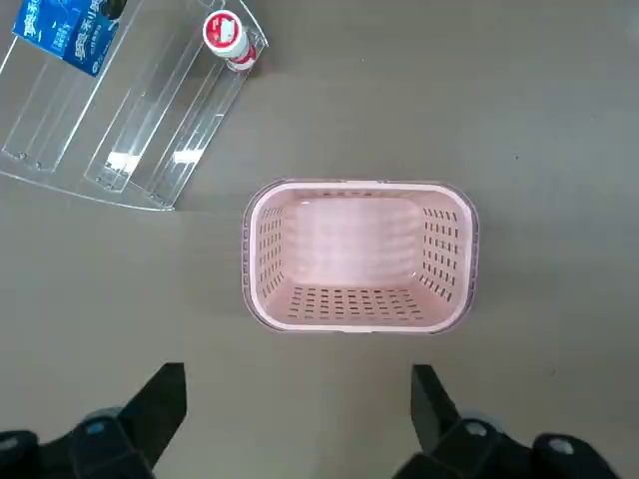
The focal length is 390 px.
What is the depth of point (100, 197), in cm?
65.5
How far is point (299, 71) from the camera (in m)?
0.63
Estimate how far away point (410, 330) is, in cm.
51.0
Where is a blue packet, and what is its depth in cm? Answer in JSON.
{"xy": [76, 30], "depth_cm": 38.3}
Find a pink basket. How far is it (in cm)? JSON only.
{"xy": [349, 256], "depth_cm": 66.6}
